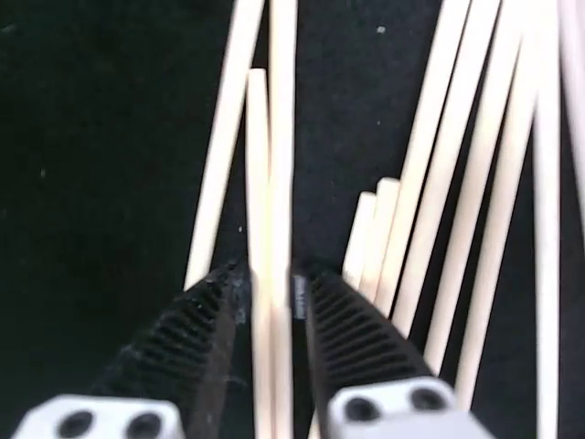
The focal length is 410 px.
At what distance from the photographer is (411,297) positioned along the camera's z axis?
0.132m

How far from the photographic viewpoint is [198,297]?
0.108 metres

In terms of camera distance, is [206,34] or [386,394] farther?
[206,34]

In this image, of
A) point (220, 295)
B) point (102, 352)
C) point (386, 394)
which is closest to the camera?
point (386, 394)

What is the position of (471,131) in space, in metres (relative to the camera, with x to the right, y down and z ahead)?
(0.053, -0.023, 0.119)

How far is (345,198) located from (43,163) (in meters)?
0.089

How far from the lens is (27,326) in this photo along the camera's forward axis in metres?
0.138

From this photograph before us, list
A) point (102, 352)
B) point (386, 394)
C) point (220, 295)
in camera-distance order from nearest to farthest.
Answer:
1. point (386, 394)
2. point (220, 295)
3. point (102, 352)

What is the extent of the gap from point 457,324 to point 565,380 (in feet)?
0.140

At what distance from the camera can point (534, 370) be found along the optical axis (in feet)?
0.463

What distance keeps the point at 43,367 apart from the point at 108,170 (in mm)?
76

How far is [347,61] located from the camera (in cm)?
11.3

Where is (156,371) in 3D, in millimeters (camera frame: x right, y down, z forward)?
(-27, 33, 87)

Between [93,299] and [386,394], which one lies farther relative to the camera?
[93,299]

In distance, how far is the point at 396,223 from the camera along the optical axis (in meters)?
0.125

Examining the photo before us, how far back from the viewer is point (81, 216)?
12.6cm

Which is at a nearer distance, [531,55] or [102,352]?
[531,55]

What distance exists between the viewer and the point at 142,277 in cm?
13.3

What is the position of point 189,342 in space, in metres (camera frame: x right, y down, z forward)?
(-0.022, 0.029, 0.094)

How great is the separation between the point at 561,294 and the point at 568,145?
4.6 centimetres

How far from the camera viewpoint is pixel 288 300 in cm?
12.9

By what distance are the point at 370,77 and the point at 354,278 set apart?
0.060 m

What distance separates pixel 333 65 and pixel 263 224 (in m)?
0.050
